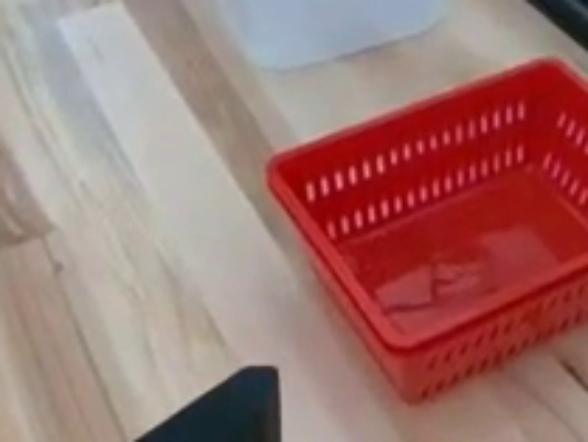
I want the one farther from the camera, the spot at (468,254) or the spot at (7,52).

spot at (7,52)

depth from camera for the spot at (445,392)
In centimeters, please. Leave out the unit.

37.8

Pick the nearer of the spot at (234,204) and the spot at (386,356).

spot at (386,356)

Which is nearer in depth, the spot at (527,291) or the spot at (468,229)?

spot at (527,291)

